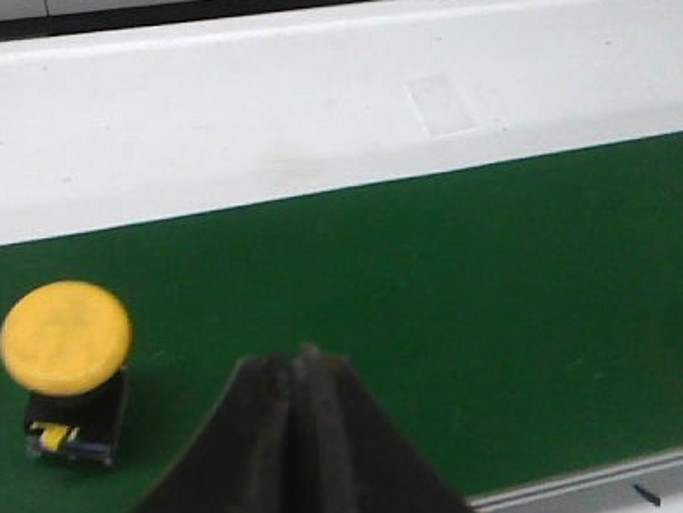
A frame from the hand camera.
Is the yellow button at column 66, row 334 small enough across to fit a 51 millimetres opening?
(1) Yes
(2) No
1
